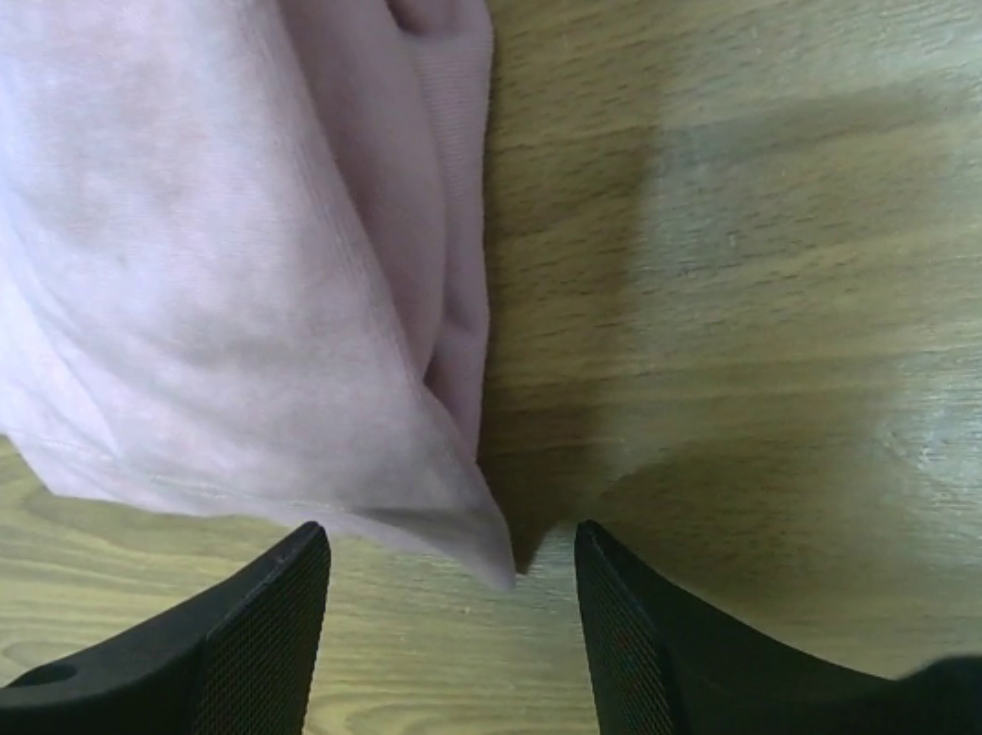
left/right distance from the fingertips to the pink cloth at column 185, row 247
Roughly 3.7 cm to the left.
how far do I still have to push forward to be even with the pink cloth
0.9 cm.
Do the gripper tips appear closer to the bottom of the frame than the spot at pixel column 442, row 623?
No.
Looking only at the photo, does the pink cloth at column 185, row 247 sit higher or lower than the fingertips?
The pink cloth at column 185, row 247 is higher in the photo.
